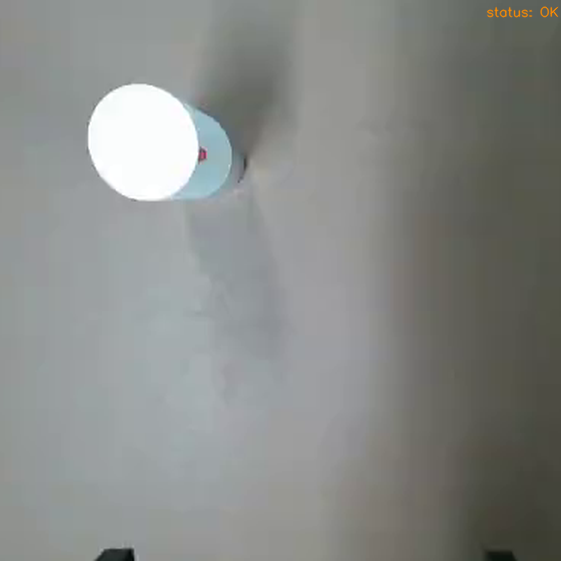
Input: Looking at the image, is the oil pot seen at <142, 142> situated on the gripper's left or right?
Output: Left.
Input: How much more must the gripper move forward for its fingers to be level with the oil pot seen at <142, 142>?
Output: Approximately 17.7 cm.
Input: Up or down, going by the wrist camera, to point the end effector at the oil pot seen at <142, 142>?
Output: Up.
